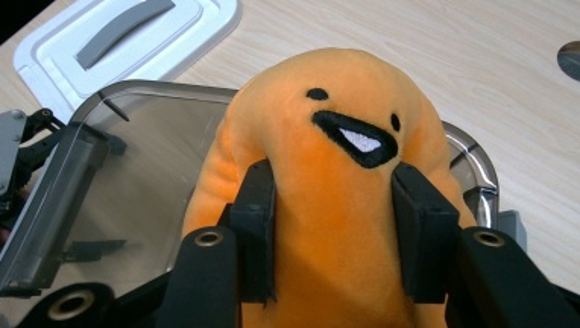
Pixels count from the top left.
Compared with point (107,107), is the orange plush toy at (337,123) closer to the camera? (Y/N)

Y

